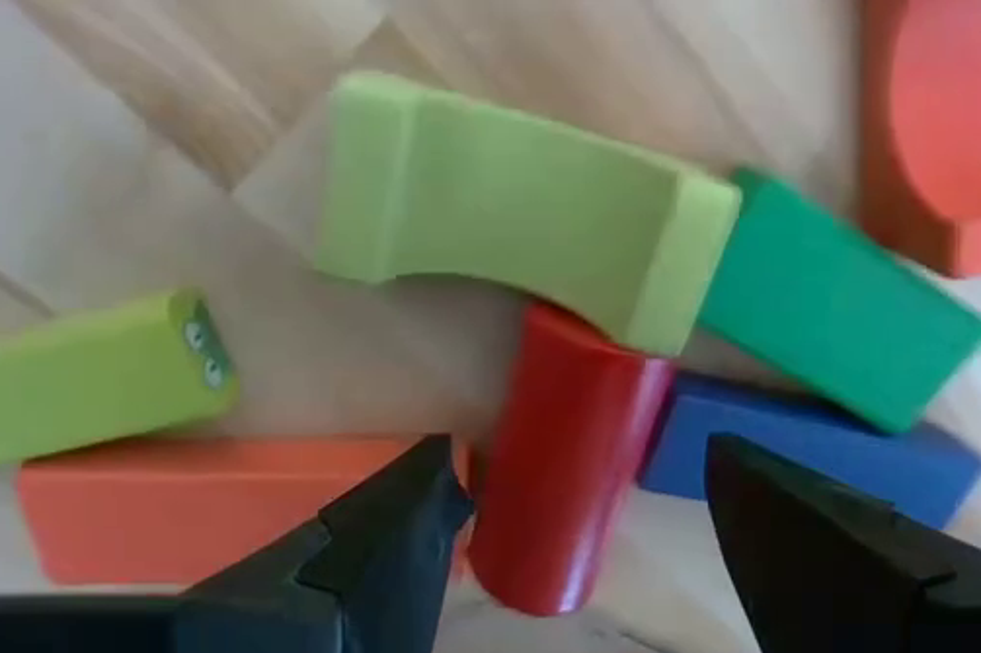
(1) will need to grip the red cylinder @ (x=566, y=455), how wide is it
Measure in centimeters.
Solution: around 2.8 centimeters
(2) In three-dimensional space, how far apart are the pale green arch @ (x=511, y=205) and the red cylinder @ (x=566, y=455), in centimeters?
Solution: around 4.6 centimeters
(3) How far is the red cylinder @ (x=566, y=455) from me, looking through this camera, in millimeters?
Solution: around 116 millimeters
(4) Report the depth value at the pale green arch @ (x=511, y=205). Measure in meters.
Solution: around 0.100 meters
